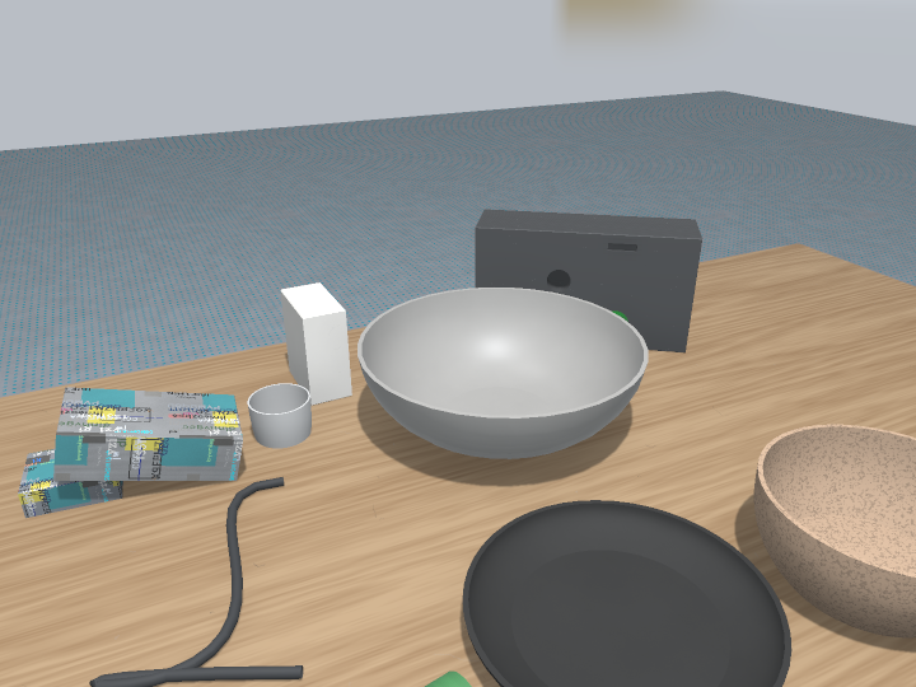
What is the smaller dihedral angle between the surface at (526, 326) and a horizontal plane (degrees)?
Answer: 57°.
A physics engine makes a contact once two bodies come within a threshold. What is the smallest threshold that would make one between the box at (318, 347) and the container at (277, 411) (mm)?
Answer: 18 mm.
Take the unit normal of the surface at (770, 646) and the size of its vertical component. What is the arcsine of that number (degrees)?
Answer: 52°.
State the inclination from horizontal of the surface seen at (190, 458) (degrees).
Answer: 90°.
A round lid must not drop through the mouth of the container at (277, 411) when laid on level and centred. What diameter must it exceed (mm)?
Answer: 40 mm.
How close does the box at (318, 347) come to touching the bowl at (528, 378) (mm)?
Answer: 17 mm.
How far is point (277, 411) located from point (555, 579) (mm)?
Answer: 247 mm.
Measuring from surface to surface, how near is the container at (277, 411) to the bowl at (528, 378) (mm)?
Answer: 43 mm.
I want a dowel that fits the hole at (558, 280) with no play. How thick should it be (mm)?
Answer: 20 mm.
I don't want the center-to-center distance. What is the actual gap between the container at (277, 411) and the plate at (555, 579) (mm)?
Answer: 172 mm.
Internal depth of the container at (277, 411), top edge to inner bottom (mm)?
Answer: 24 mm.
